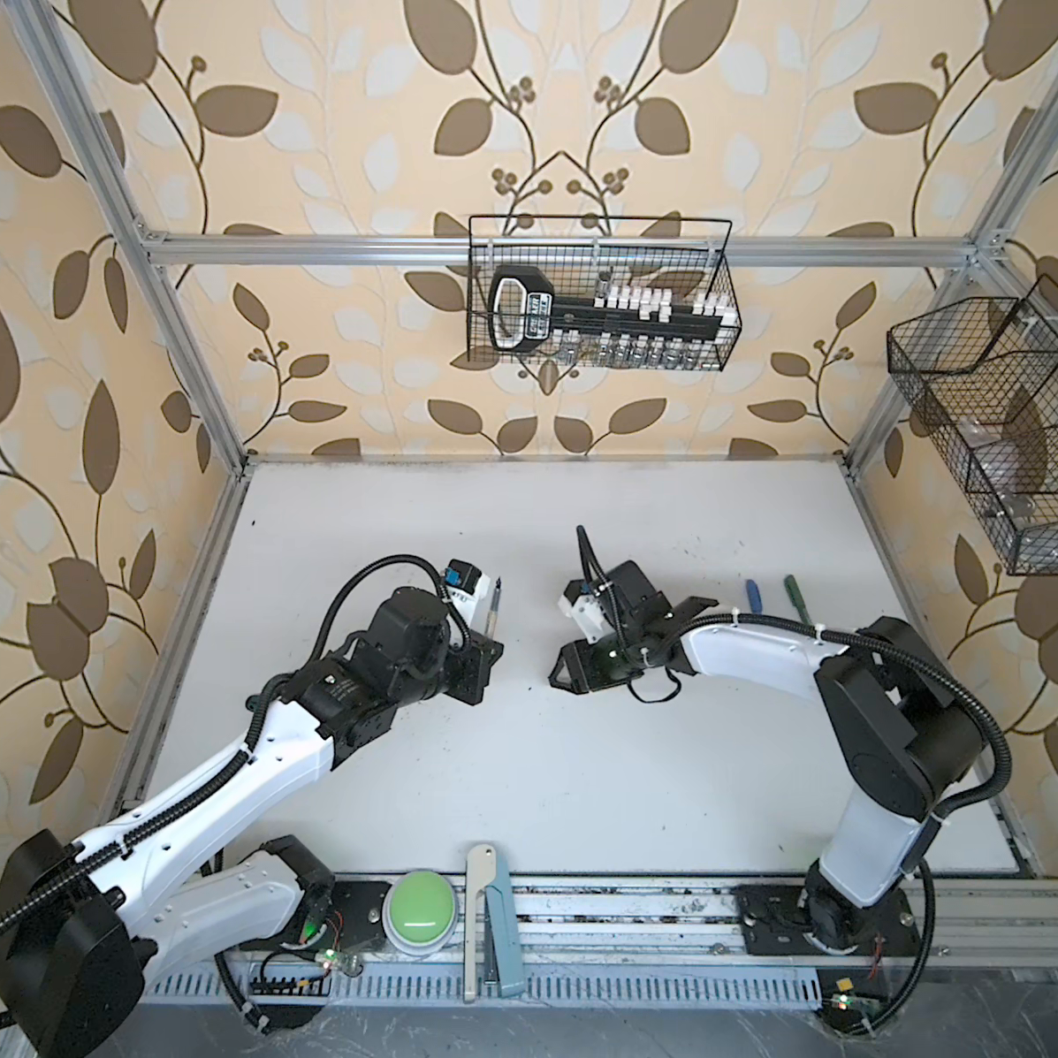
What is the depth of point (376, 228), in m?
0.93
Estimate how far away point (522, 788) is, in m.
0.85
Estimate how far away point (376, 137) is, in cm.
83.7
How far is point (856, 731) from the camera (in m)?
0.49
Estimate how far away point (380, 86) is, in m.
0.79
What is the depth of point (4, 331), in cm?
71.6
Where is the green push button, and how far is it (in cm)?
(421, 906), 73.9 cm
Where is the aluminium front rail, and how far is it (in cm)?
(591, 923), 75.8 cm
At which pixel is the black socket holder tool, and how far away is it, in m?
(524, 314), 0.853 m
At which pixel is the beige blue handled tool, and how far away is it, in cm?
(481, 860), 76.1 cm
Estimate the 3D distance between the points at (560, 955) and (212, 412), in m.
1.00
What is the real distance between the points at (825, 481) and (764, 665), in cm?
74.4
